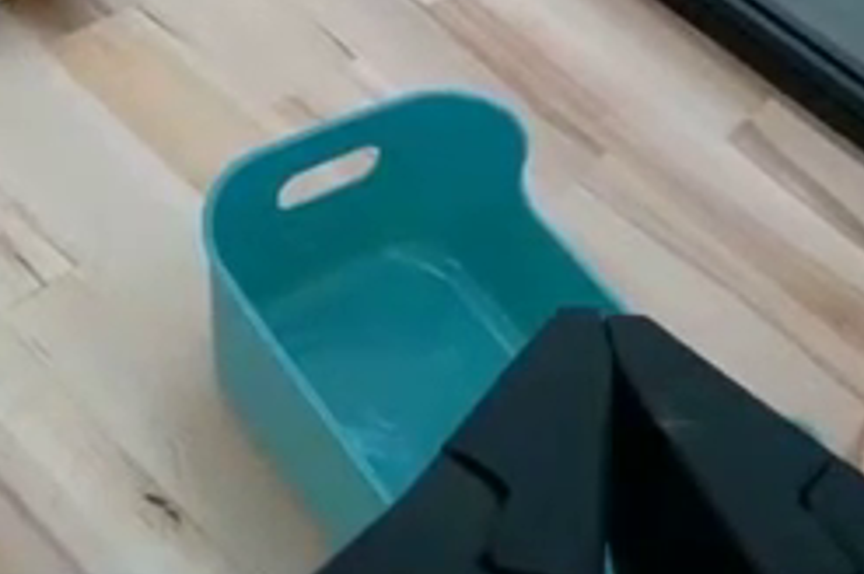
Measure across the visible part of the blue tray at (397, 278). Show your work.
Actual size ≈ 10.4 cm
Opposite edges: (232, 396), (523, 178)
Apparent size = sqrt((523 - 232)^2 + (396 - 178)^2) = 364 px
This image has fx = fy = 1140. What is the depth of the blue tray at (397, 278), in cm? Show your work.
Depth = focal length * actual size / apparent size = 1140 * 10.4 / 364 = 32.6 cm
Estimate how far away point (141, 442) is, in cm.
29.1
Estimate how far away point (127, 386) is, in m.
0.30
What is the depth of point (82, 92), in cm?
36.3
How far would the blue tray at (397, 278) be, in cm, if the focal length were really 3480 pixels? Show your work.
Depth = focal length * actual size / apparent size = 3480 * 10.4 / 364 = 99.4 cm
